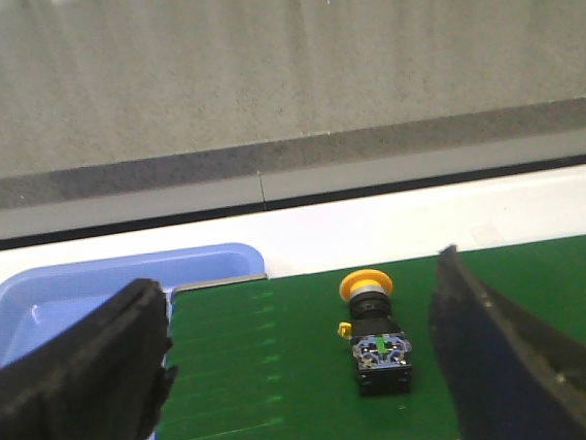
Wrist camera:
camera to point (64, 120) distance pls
Point (64, 120) sits about 626mm away.

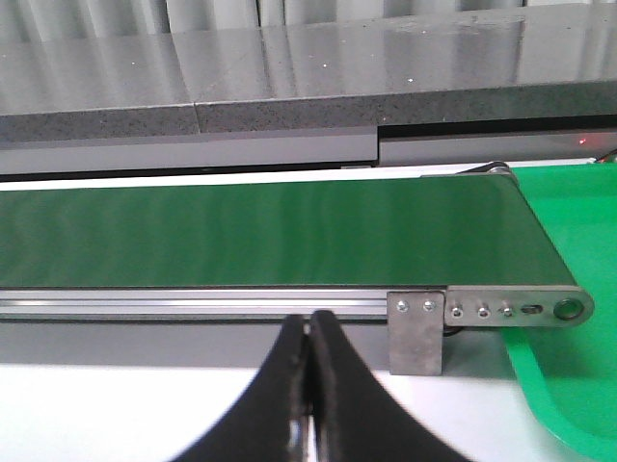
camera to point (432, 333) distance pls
Point (432, 333) sits about 294mm away.

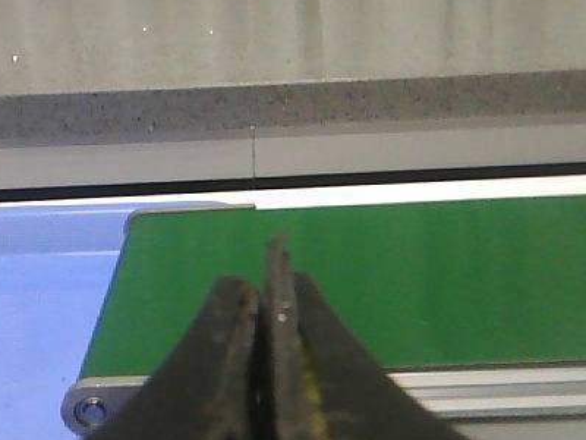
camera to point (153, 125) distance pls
Point (153, 125) sits about 595mm away.

